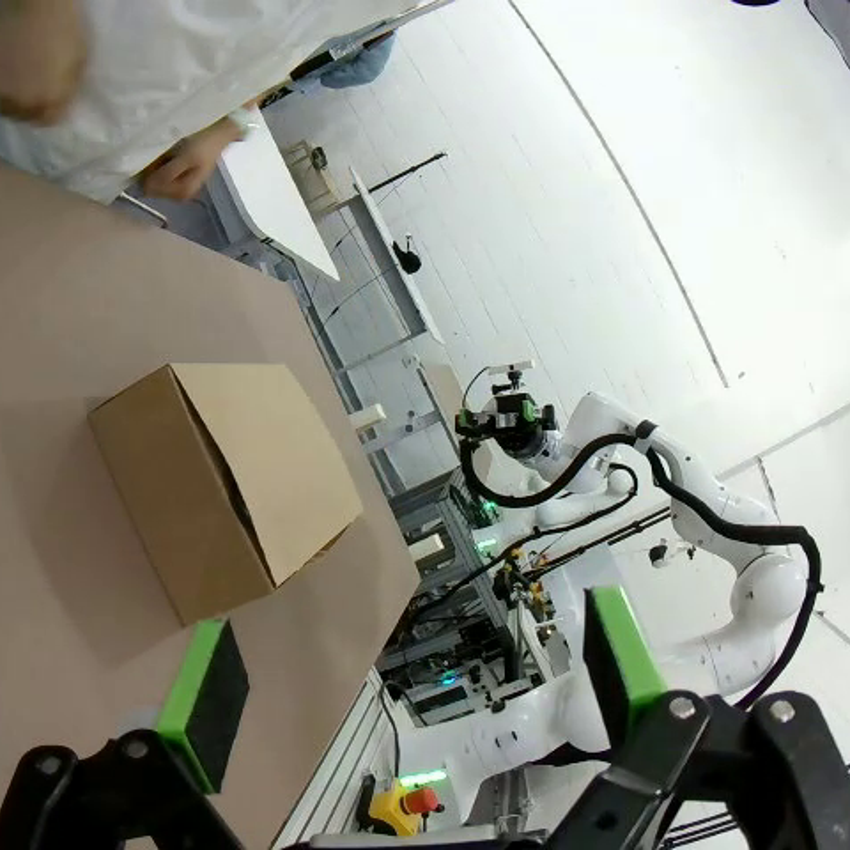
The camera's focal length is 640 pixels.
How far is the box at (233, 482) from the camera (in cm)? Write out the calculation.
Actual span ≈ 17.3 cm
Opposite edges: (175, 365), (283, 581)
Span in pixels = √((283 - 175)² + (581 - 365)²) = 241 px
Depth = focal length · actual span / span in pixels = 640 · 17.3 / 241 = 45.9 cm
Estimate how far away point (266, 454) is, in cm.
51.7
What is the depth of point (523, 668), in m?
2.715
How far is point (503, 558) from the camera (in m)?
2.705
